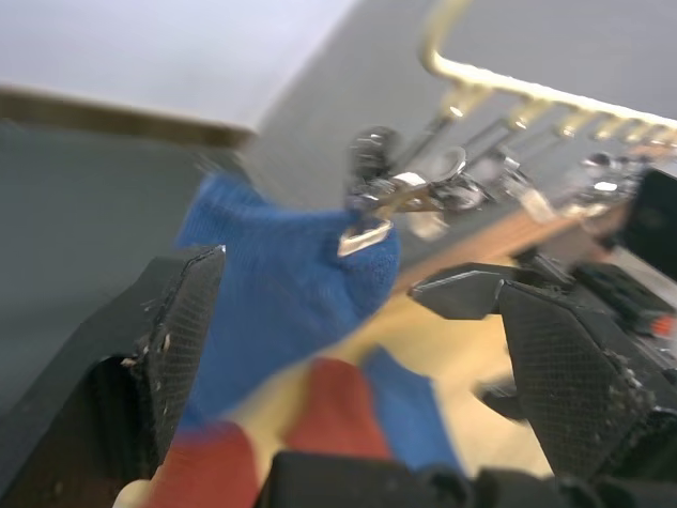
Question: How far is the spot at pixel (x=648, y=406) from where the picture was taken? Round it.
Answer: 6 cm

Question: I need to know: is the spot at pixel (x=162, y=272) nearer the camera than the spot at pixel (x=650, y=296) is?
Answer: Yes

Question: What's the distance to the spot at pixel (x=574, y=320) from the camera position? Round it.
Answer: 8 cm

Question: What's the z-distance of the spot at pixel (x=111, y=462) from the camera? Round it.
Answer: 6 cm

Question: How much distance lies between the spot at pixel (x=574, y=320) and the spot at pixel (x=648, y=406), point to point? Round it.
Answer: 2 cm

